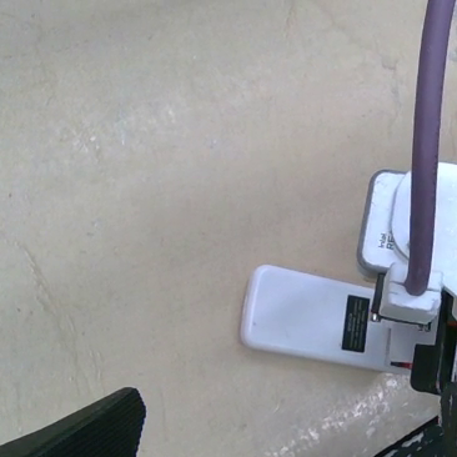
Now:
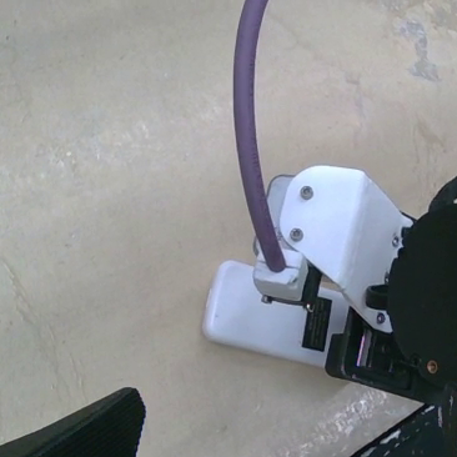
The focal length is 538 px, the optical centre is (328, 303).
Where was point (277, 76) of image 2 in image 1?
[311, 60]
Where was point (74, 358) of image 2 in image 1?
[93, 351]
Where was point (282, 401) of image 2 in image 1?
[303, 400]
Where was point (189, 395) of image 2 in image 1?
[208, 391]
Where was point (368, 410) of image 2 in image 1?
[392, 411]
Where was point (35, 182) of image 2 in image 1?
[58, 168]
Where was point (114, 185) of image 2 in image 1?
[138, 172]
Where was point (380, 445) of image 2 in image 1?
[401, 448]
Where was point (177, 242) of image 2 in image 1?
[202, 234]
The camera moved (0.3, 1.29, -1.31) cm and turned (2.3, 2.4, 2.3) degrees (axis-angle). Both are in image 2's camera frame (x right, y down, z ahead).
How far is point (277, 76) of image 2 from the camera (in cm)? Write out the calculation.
Same point in image 1: (311, 60)
Lens distortion: small
Without the rotation = (311, 60) rotated by (-2.3, -2.4, -2.3) degrees = (280, 86)
Disparity in y = 86 - 76 = 10 px
Pixels from centre = 86 - 303 = -217 px
Depth = (focal length * move down - pixels from centre * move ahead) / disparity = (538 * 1.29 - (-217) * (-1.31)) / 10 = (694.02 - 284.27) / 10 = 409.75 / 10 = 41.0 cm
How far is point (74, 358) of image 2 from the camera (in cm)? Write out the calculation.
Same point in image 1: (93, 351)
Lens distortion: small
Without the rotation = (93, 351) rotated by (-2.3, -2.4, -2.3) degrees = (67, 384)
Disparity in y = 384 - 358 = 26 px
Pixels from centre = 384 - 303 = 81 px
Depth = (focal length * move down - pixels from centre * move ahead) / disparity = (538 * 1.29 - 81 * (-1.31)) / 26 = (694.02 - (-106.11)) / 26 = 800.13 / 26 = 30.8 cm
